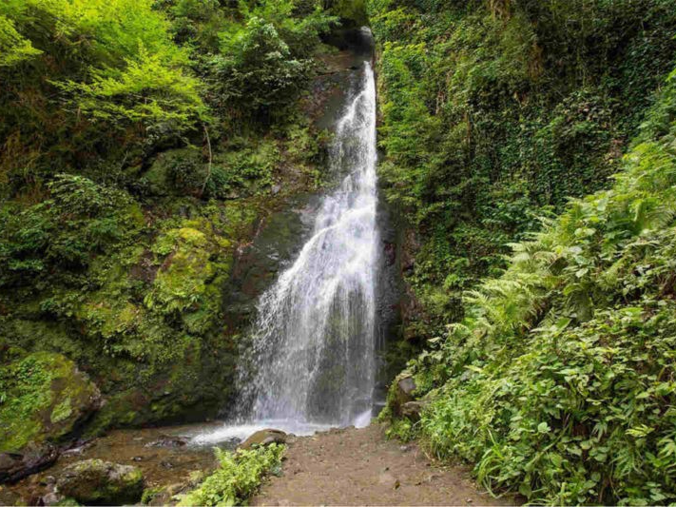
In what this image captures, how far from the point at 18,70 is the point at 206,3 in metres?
8.12

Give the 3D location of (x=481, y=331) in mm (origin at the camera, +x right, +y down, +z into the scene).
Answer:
(1948, 1057, 5020)

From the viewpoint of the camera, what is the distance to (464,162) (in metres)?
8.61

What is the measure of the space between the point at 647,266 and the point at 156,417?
9.12 meters

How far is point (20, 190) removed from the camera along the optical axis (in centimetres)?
992

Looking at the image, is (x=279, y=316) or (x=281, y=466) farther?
(x=279, y=316)

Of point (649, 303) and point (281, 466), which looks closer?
point (649, 303)

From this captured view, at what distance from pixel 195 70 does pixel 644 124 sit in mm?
14050

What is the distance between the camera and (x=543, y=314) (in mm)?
3978

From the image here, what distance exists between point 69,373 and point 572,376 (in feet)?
30.9

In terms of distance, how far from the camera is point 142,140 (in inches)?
454

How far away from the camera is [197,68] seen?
46.5 ft

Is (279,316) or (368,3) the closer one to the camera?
(279,316)

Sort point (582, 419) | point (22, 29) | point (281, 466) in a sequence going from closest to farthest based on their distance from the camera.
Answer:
point (582, 419)
point (281, 466)
point (22, 29)

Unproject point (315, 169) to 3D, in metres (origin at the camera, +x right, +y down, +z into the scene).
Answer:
(-0.79, -2.89, 12.78)

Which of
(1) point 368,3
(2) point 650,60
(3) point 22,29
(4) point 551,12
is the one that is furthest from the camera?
(1) point 368,3

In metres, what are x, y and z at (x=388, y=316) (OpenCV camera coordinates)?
(1.21, 1.51, 8.89)

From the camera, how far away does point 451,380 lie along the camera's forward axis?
5061 mm

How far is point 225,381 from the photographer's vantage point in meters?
8.86

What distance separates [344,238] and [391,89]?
4.76 meters

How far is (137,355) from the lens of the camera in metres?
8.68

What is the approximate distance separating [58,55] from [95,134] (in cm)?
228

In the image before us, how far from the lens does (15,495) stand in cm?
563
